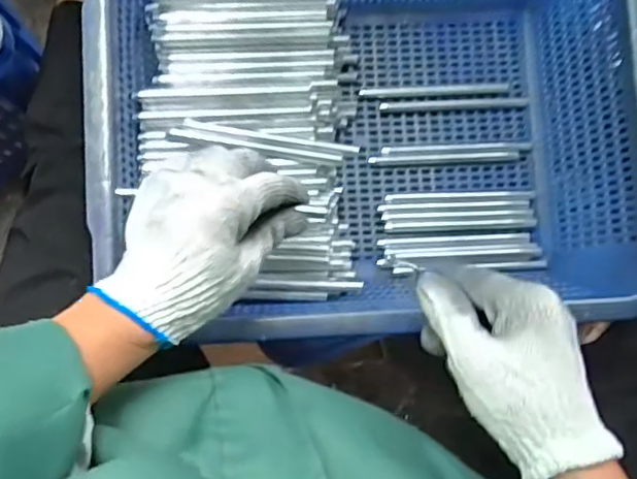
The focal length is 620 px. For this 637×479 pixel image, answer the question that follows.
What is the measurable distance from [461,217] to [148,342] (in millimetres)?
352

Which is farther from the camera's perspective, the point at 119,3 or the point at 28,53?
the point at 28,53

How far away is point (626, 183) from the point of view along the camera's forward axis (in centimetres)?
50.7

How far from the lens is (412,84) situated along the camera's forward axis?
2.014 feet

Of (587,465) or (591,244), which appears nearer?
(587,465)

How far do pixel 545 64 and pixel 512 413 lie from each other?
1.356ft

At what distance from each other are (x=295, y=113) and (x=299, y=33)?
0.072 metres

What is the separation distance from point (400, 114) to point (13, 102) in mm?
441

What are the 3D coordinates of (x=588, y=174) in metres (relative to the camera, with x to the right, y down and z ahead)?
(0.242, -0.058, 0.552)

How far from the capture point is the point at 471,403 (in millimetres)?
327

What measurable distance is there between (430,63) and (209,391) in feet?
1.311

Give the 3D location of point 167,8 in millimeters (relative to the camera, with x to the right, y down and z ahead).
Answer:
(-128, -196, 524)

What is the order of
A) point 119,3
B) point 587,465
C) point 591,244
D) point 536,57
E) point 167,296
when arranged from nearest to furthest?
point 587,465 → point 167,296 → point 119,3 → point 591,244 → point 536,57

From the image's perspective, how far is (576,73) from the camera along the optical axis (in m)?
0.568

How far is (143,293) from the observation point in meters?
0.359

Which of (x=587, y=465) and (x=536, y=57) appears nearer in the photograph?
(x=587, y=465)

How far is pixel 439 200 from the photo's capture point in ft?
1.973

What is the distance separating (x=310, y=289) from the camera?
19.97 inches

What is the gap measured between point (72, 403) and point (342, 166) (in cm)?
36.0

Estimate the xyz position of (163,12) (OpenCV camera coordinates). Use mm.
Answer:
(-132, -192, 524)

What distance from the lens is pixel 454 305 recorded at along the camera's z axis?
35.0 cm

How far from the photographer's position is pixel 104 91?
0.466 m

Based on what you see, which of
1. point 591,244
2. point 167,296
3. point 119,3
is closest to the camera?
point 167,296
